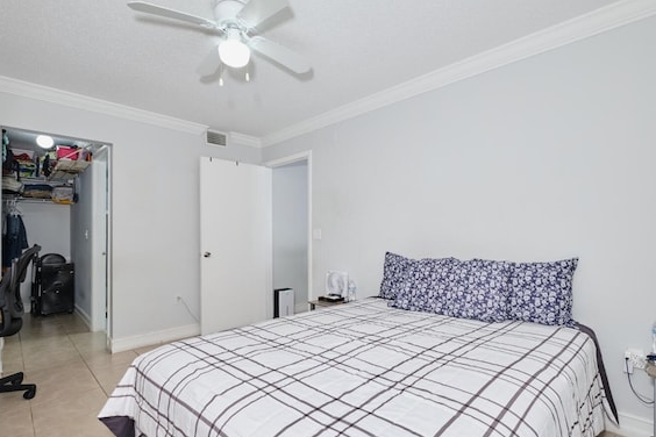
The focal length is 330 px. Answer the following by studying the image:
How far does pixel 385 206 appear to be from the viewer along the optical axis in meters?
3.05

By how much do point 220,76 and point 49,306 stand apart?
4587mm

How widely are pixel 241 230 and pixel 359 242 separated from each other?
1662 mm

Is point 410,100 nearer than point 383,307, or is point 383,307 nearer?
point 383,307

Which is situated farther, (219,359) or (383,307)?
(383,307)

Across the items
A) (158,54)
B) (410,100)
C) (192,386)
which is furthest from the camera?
(410,100)

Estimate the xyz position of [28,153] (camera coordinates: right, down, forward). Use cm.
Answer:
(-429, -92, 475)

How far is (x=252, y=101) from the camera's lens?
3256 mm

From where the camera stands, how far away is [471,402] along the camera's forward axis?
1005 mm

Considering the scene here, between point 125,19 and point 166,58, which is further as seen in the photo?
point 166,58

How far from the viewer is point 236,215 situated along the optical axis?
4.09 metres

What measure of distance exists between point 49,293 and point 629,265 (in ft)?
21.8

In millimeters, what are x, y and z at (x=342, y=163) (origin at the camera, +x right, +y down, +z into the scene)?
(157, -581, 3472)

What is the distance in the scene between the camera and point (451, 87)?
104 inches

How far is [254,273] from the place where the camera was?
421 cm

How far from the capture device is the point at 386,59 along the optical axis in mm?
2492

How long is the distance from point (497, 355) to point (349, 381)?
720mm

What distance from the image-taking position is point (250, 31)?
6.24 feet

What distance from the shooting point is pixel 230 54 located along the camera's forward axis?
1796 mm

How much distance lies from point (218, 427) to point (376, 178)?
99.4 inches

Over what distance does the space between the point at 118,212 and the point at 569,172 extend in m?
3.92

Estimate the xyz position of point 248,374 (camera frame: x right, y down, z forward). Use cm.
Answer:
(-30, 60, 123)

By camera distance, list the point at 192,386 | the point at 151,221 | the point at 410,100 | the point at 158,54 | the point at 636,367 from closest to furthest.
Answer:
1. the point at 192,386
2. the point at 636,367
3. the point at 158,54
4. the point at 410,100
5. the point at 151,221
